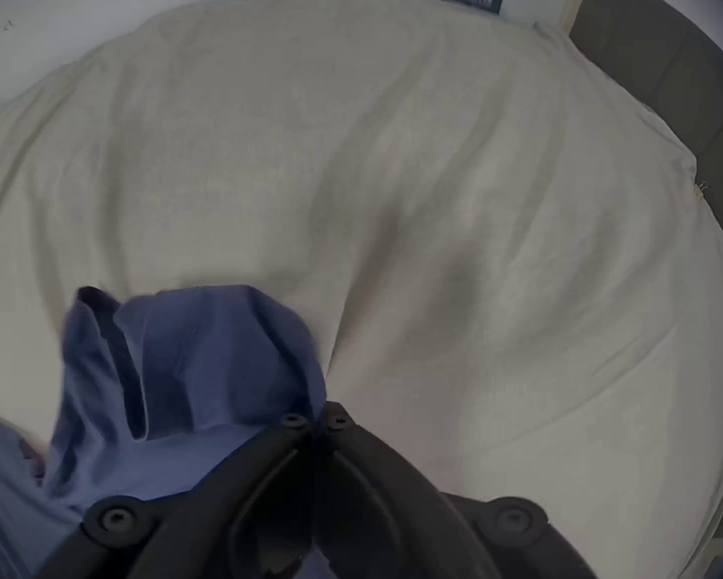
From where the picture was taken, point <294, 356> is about 11 centimetres away.
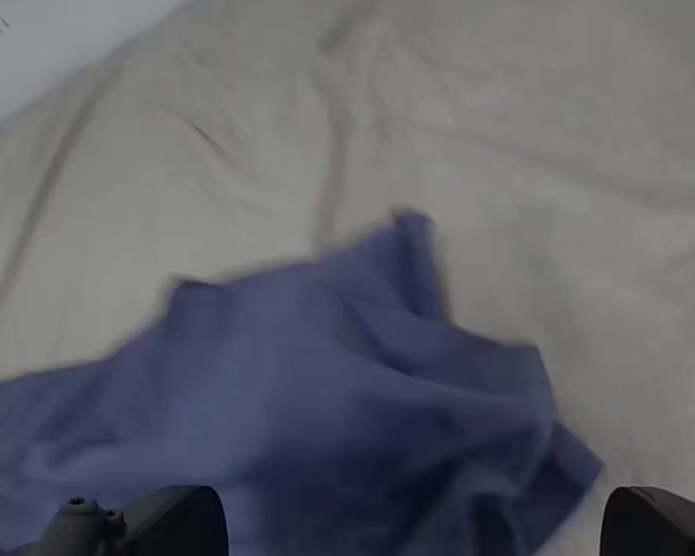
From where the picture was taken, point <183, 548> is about 10 centimetres away.
